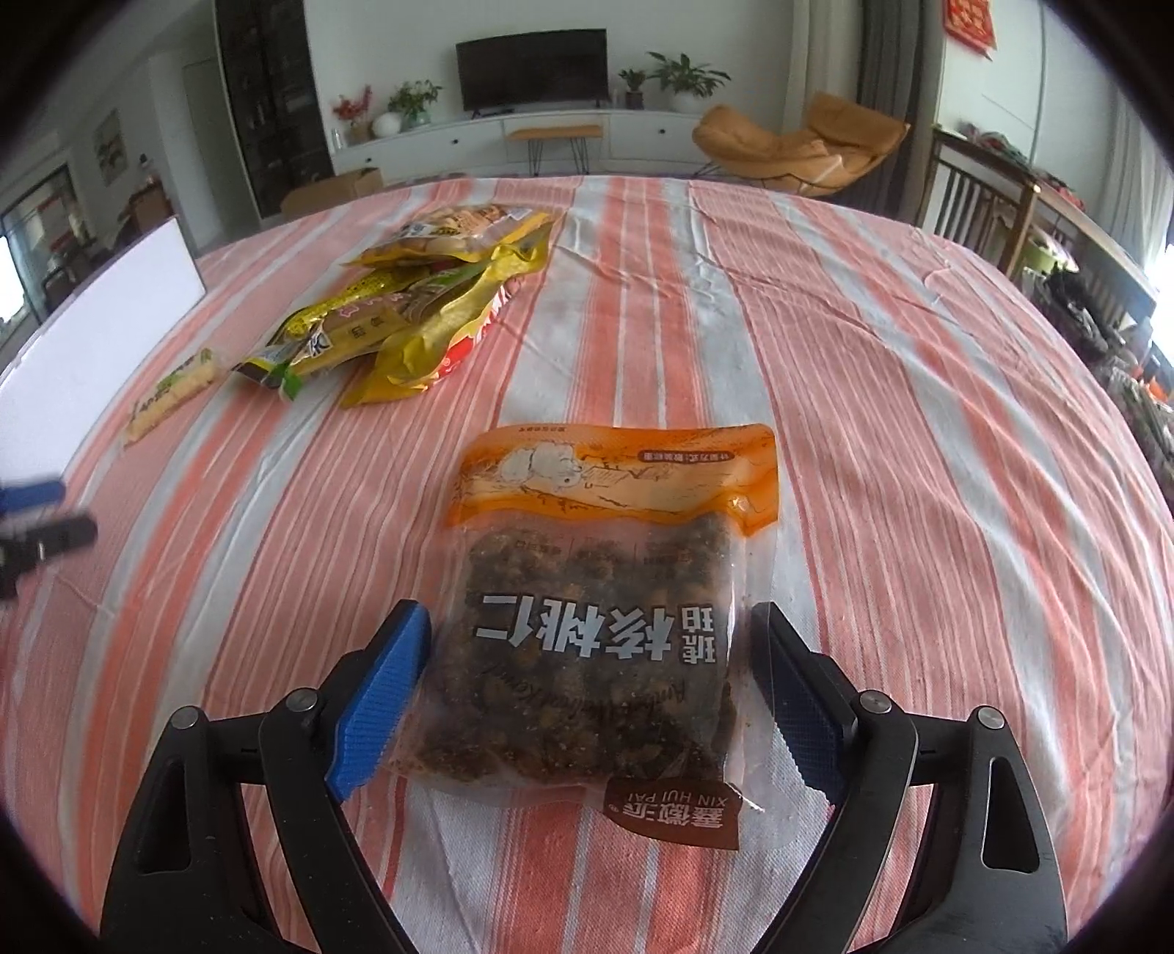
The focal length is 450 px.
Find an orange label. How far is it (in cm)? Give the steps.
Pixel: (569, 472)
Endpoints: (458, 479), (777, 480)
Apparent size = √((777 - 458)² + (480 - 479)²) = 319 px
Physical size ≈ 10.6 cm
Distance = focal length · physical size / apparent size = 450 · 10.6 / 319 = 15.0 cm
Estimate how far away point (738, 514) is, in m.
0.126
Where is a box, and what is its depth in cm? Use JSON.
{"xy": [336, 190], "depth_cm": 194.6}
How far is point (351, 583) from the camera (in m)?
0.134
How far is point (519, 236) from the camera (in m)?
0.244
